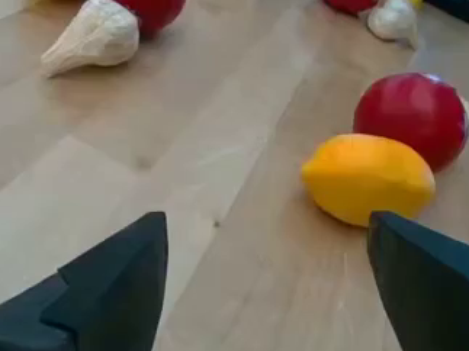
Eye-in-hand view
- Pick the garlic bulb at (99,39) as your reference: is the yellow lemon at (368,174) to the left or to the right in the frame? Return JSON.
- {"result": "right"}
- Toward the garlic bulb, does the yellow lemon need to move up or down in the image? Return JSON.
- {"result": "up"}
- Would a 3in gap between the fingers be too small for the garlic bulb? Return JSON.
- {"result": false}
